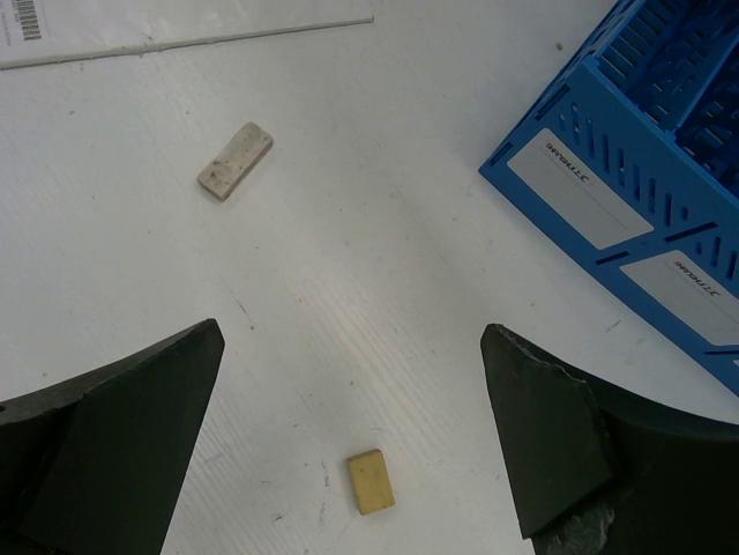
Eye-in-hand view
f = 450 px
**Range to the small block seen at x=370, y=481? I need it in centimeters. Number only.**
27.1

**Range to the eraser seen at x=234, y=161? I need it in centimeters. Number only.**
29.4

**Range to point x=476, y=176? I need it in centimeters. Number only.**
33.3

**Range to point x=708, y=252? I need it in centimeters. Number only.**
24.5

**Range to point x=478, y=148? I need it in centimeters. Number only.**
33.8

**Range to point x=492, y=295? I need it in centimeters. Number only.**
31.9

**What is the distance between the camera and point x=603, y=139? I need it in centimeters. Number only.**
23.5

